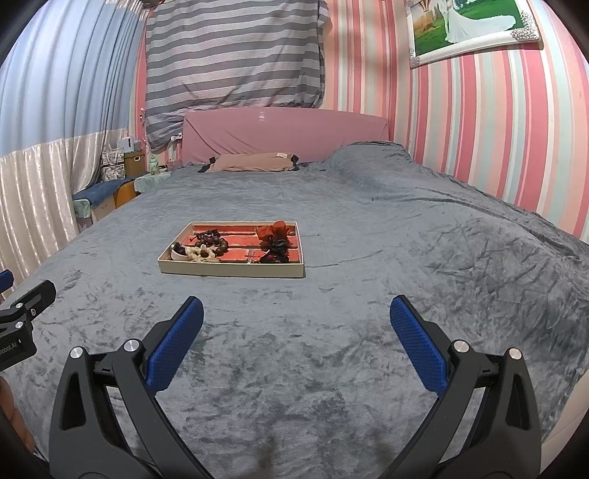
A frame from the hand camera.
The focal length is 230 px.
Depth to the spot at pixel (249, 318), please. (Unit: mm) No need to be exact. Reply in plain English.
The distance between the lens and the spot at pixel (249, 318) is 358 mm.
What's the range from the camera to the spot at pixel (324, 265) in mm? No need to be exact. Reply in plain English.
Relative to the camera, the spot at pixel (324, 265) sits at a depth of 524 mm.
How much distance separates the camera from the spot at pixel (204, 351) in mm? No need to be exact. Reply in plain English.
Relative to the camera, the spot at pixel (204, 351) sits at a depth of 282 mm.
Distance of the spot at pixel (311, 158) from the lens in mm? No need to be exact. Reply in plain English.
Along the camera's viewing axis, the spot at pixel (311, 158) is 1972 mm out.
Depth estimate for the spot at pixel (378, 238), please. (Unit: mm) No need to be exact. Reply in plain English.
From where the picture was taken, the spot at pixel (378, 238) is about 641 mm away.
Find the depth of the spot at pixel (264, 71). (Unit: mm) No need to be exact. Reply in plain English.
The depth of the spot at pixel (264, 71) is 1677 mm.
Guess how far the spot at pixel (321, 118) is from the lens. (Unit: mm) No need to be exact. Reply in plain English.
Relative to the camera, the spot at pixel (321, 118) sits at a depth of 1899 mm.
